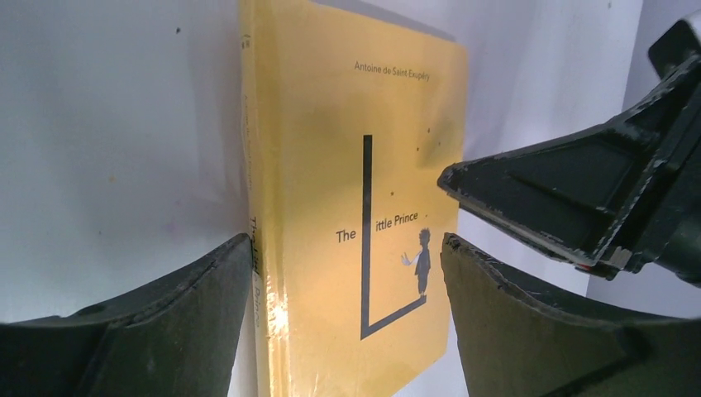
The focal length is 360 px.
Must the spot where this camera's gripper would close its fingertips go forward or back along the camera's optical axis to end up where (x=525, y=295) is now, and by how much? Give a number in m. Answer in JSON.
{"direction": "back", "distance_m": 0.067}

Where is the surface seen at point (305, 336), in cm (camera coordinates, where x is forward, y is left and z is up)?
(16.7, 2.2, -6.4)

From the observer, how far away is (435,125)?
0.208 meters

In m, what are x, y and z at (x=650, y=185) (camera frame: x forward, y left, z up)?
(0.159, -0.135, 0.006)

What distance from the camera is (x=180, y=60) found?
5.08 inches

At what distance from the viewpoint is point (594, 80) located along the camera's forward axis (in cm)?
40.0

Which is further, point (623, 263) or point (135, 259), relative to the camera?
point (623, 263)

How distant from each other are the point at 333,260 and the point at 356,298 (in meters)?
0.030

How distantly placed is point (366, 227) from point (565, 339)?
4.87 inches

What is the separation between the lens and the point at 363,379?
20.3 centimetres

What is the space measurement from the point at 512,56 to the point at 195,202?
260 millimetres

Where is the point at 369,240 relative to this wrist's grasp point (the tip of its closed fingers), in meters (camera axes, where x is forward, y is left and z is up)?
(0.036, -0.011, -0.003)

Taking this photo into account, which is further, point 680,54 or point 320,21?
point 680,54

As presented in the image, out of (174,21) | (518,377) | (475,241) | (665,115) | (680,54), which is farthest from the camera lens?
(475,241)

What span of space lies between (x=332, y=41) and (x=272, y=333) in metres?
0.128

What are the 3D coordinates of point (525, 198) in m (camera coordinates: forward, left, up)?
(0.176, -0.086, 0.001)

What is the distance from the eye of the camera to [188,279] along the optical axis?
96mm

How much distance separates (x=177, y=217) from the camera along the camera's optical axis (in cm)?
13.7

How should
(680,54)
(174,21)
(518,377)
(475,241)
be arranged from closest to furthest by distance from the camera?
(518,377)
(174,21)
(680,54)
(475,241)

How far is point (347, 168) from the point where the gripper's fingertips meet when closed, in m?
0.037

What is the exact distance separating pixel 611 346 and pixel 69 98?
15.0 cm

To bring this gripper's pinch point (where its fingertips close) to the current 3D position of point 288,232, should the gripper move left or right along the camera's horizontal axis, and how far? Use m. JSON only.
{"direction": "left", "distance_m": 0.025}

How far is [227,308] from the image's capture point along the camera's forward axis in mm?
115

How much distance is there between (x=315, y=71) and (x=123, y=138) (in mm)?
76

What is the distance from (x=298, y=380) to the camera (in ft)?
0.553

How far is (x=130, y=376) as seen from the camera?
0.065 m

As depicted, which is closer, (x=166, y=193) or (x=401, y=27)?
(x=166, y=193)
